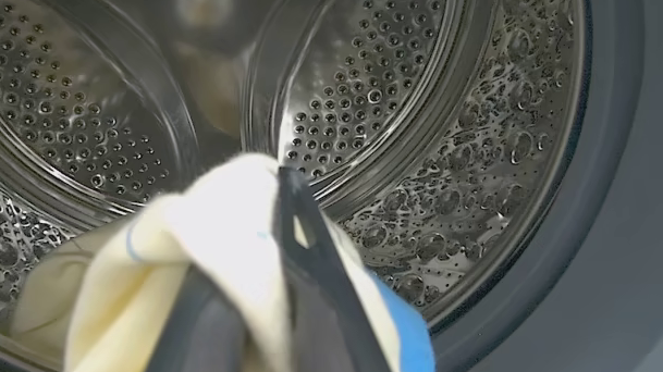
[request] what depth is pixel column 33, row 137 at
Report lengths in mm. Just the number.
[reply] 401
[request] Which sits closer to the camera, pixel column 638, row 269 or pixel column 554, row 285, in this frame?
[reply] pixel column 638, row 269
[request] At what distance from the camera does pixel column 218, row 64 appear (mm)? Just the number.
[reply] 446
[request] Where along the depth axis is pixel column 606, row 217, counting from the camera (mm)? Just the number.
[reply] 181
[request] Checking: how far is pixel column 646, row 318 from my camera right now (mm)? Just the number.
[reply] 176
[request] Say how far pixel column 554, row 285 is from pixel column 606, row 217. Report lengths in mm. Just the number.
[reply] 40
